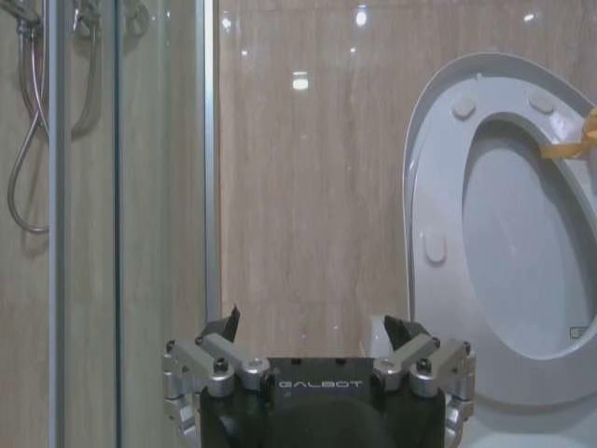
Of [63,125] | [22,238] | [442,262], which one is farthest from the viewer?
[22,238]

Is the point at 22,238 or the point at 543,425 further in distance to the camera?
the point at 22,238

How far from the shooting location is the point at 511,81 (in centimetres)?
53.7

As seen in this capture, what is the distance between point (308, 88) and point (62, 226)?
0.627 m

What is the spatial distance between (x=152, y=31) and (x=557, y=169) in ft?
2.402

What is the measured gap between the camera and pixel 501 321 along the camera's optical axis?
486 mm

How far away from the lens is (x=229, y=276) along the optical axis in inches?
31.22

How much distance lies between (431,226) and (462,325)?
11.3cm

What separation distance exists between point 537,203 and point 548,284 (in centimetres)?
10.6

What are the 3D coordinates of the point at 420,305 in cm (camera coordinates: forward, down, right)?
(41.8, 8.0, 16.6)

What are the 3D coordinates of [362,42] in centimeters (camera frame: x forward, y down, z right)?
(82.4, -38.2, 16.9)

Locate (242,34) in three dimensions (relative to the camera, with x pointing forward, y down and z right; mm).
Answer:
(844, -408, -163)

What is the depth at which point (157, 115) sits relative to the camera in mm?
563

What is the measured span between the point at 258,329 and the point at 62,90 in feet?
1.810

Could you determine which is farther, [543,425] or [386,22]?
[386,22]

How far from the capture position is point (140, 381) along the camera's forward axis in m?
0.542

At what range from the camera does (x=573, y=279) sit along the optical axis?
49.1 cm

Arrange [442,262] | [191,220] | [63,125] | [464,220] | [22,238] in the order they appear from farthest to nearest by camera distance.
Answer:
[22,238], [191,220], [464,220], [442,262], [63,125]

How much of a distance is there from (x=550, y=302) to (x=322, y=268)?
0.462 metres

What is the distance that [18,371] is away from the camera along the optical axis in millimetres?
810

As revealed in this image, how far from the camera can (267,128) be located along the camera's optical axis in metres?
0.826

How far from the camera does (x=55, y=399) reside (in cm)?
36.3

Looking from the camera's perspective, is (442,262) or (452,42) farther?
(452,42)
